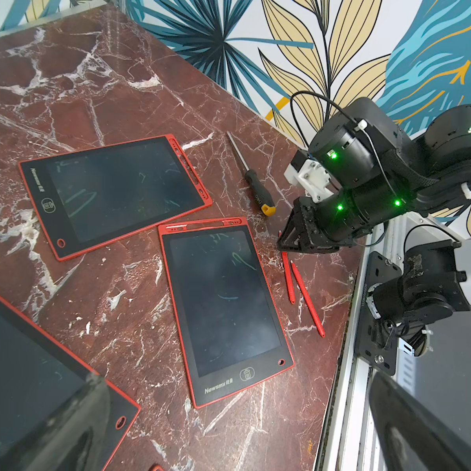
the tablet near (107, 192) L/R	Left.
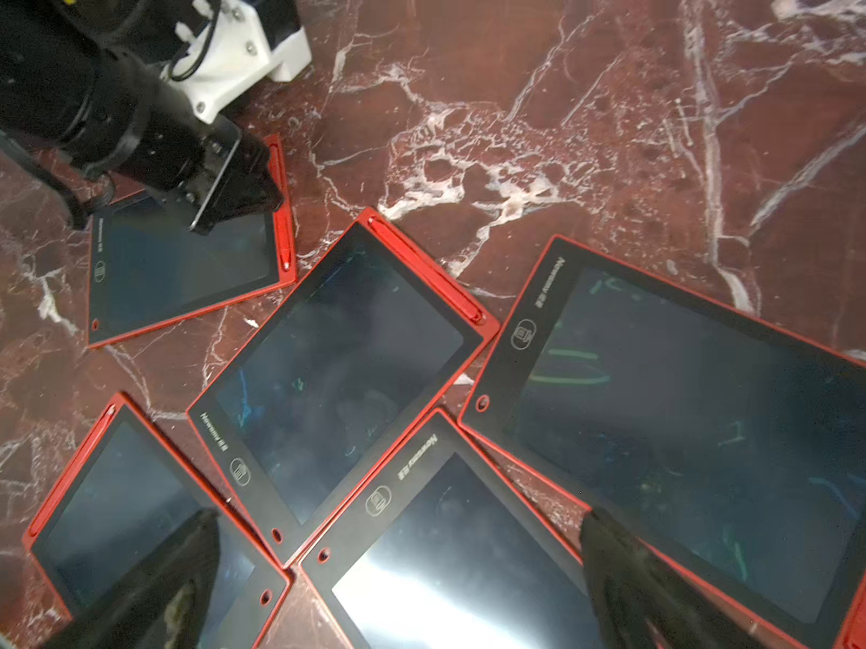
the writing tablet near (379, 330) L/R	Left.
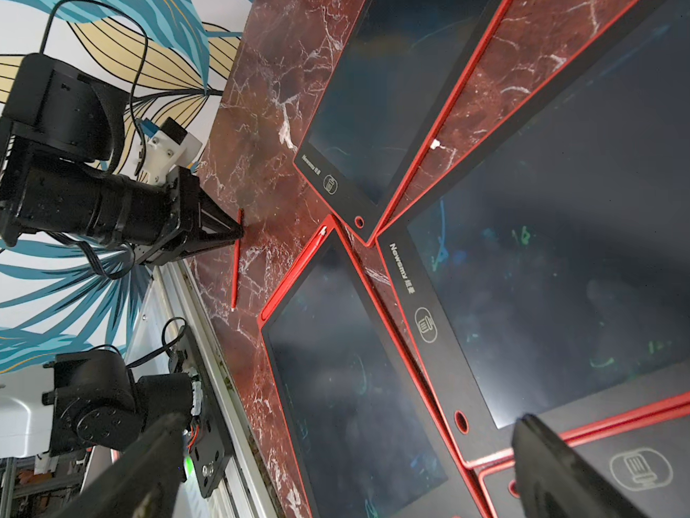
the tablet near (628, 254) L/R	Right.
